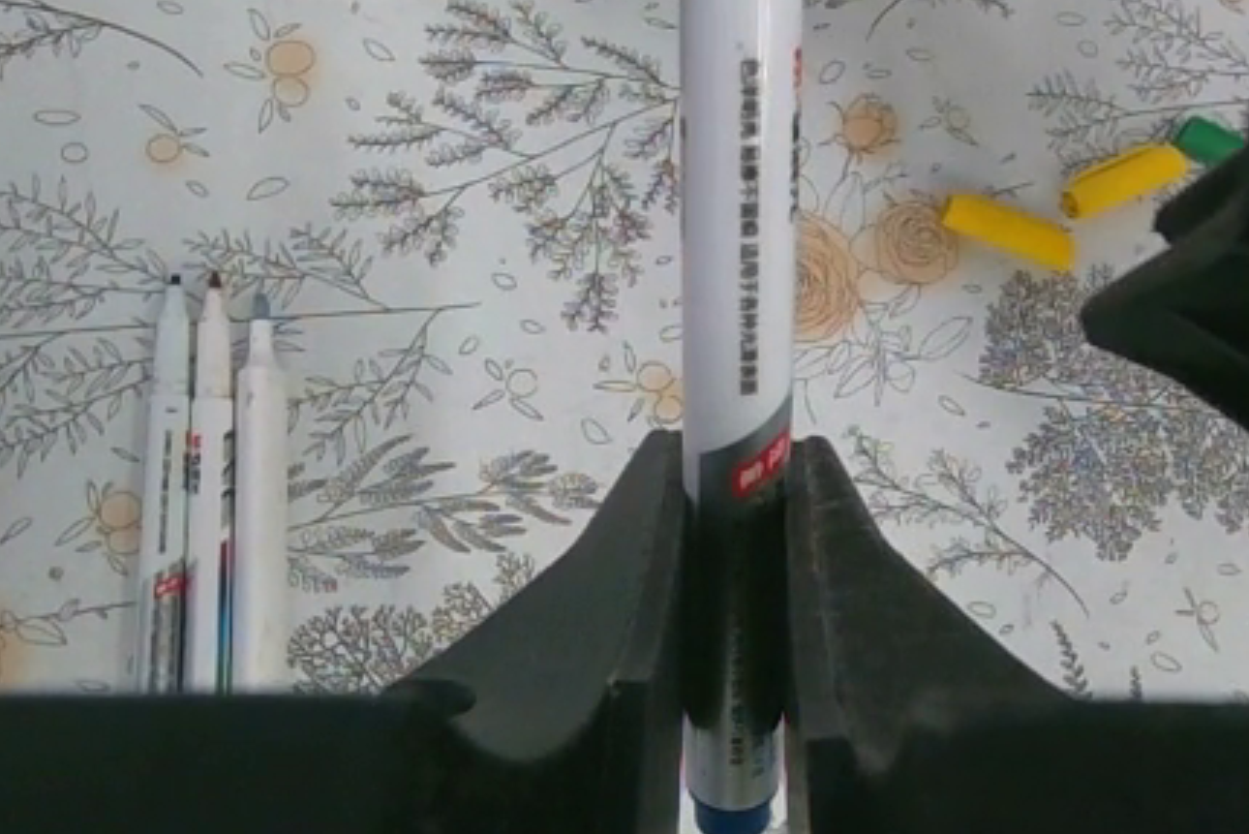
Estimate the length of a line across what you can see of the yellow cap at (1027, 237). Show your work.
Physical size: about 4.2 cm
Opposite edges: (944, 206), (1072, 254)
Apparent size = sqrt((1072 - 944)^2 + (254 - 206)^2) = 137 px
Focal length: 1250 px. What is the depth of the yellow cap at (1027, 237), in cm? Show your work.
Depth = focal length * physical size / apparent size = 1250 * 4.2 / 137 = 38.3 cm
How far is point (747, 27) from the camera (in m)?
0.096
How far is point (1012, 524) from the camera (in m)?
0.369
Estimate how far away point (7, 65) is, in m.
0.336
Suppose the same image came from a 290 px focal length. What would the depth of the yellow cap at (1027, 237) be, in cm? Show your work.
Depth = focal length * physical size / apparent size = 290 * 4.2 / 137 = 8.9 cm
